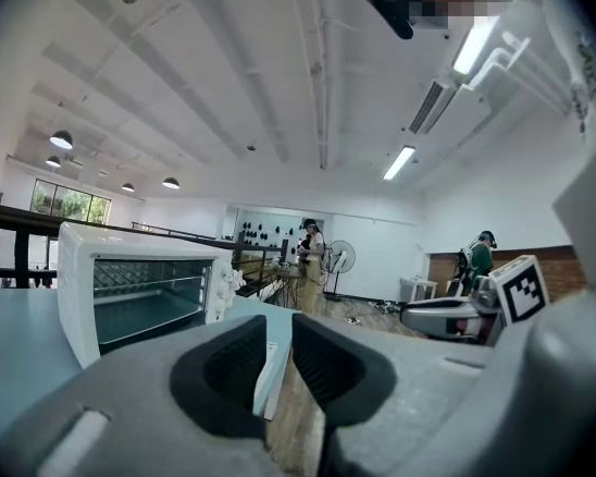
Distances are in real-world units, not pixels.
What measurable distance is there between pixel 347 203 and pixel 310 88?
2.996 meters

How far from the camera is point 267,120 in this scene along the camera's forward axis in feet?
9.370

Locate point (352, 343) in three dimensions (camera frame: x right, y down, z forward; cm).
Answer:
(2.7, 5.1, 7.0)

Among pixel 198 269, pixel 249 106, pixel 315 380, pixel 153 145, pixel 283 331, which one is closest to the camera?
pixel 315 380

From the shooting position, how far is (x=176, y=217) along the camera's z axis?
4635 mm

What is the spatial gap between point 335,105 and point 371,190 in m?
2.718

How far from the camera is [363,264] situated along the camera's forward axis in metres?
4.152

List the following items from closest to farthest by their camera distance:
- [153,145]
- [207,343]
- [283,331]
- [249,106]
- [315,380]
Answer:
1. [207,343]
2. [315,380]
3. [283,331]
4. [249,106]
5. [153,145]

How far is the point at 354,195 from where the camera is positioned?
4372 mm

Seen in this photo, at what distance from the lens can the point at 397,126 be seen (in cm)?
241.5

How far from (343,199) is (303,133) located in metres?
2.020

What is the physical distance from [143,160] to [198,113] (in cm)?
323.5

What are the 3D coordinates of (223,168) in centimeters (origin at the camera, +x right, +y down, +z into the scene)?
(-238.5, -228.7, 471.8)

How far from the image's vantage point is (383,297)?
13.041 feet

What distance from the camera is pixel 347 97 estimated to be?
2060 millimetres

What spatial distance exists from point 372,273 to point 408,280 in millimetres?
902

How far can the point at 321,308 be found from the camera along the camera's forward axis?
9.844 ft

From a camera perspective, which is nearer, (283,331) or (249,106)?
(283,331)

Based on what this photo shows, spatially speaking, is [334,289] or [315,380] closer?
[315,380]

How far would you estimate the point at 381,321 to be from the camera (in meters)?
2.758

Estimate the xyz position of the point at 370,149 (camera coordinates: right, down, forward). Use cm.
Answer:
(165.9, -198.0, 330.2)

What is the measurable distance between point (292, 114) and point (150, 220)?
5.941 m
